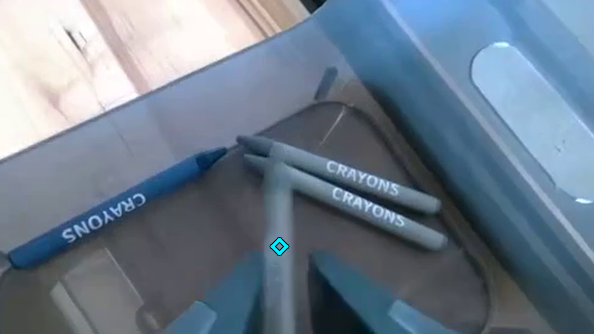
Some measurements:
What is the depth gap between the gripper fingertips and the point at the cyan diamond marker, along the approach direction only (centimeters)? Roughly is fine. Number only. 4
